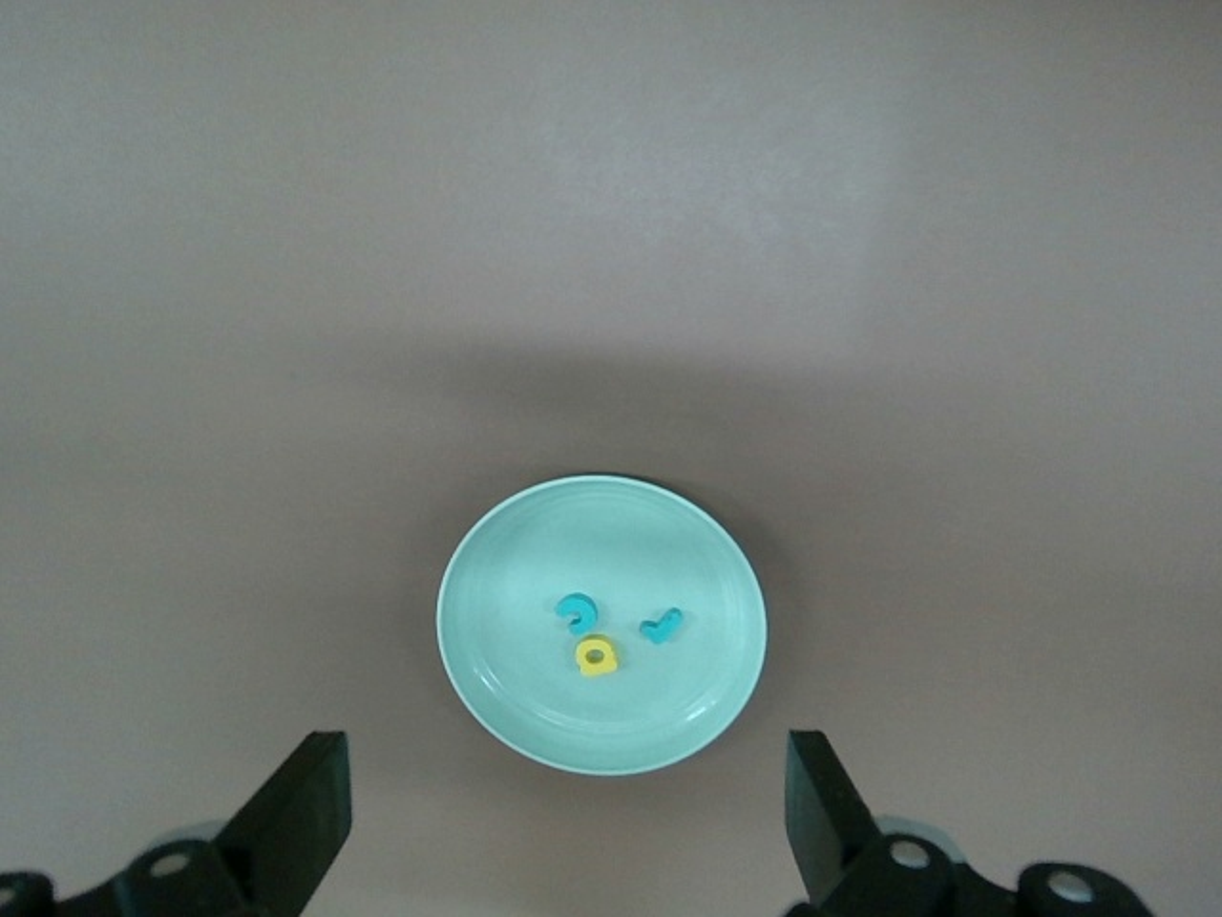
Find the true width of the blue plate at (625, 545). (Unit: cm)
19.4cm.
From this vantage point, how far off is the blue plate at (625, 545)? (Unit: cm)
44.4cm.
